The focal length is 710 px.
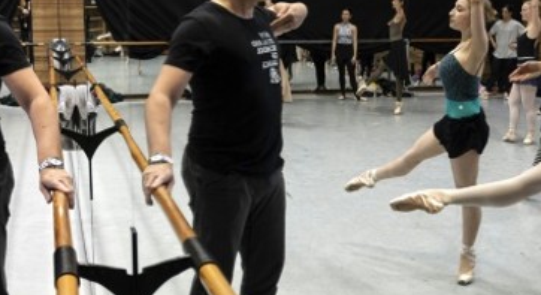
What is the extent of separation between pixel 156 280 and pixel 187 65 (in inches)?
25.5

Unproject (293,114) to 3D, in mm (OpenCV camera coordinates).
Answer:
(321, -459, 9762)

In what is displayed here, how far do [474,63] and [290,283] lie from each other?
148cm

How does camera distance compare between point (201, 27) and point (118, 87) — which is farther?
point (118, 87)

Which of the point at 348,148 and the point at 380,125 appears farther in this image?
the point at 380,125

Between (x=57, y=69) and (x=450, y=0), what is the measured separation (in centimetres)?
812

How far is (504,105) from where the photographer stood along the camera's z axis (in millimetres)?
10622

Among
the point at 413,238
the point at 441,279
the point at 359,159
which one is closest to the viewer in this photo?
the point at 441,279

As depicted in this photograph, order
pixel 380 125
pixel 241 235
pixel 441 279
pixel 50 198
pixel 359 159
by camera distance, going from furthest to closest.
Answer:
pixel 380 125, pixel 359 159, pixel 441 279, pixel 241 235, pixel 50 198

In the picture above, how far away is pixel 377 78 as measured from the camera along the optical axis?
11.5 m

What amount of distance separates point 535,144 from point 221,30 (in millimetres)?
6241

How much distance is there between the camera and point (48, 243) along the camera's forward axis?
443 centimetres

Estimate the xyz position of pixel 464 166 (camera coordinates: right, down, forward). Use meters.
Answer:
(0.99, 0.10, 3.63)

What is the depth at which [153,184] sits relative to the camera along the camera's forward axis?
1.86 meters

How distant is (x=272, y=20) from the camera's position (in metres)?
2.66

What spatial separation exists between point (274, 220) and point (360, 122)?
6793 mm

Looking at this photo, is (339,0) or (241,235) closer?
(241,235)

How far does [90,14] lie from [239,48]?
6057mm

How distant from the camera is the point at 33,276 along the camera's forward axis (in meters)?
3.88

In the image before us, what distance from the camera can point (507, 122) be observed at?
914cm

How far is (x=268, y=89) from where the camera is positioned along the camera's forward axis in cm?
229

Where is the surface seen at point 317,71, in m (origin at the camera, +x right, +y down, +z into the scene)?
(0.79, -1.28, 11.83)

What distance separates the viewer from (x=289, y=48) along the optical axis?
1159 centimetres
